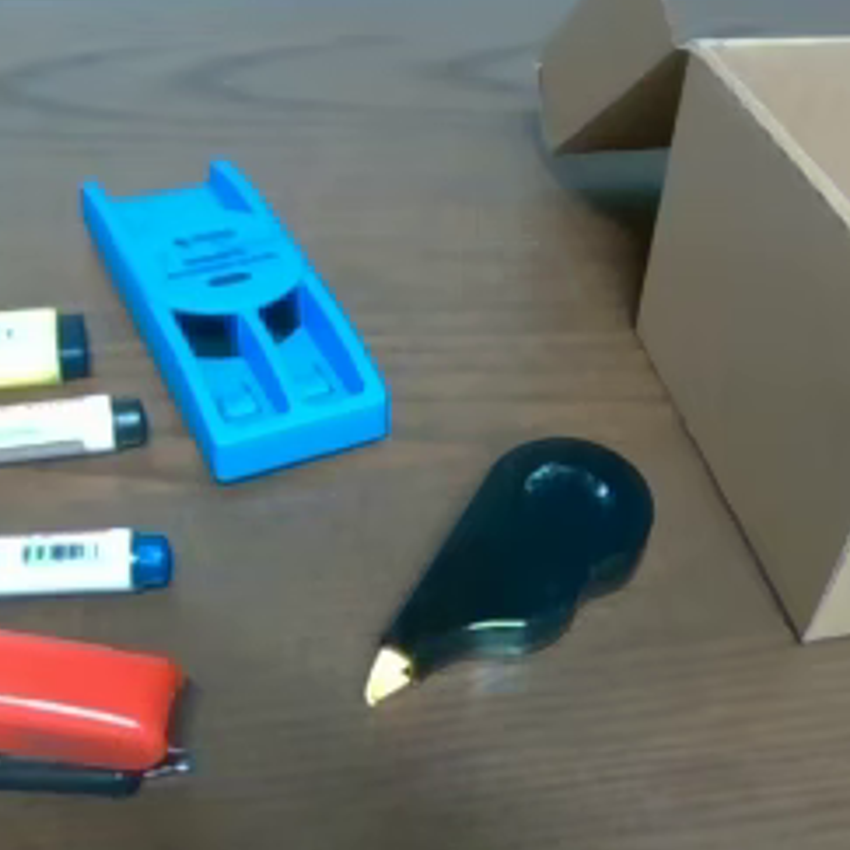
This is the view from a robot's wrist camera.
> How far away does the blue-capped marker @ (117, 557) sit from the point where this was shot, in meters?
Somewhere near 0.280m.
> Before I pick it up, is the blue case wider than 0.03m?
Yes
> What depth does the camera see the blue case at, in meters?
Estimated at 0.334m.
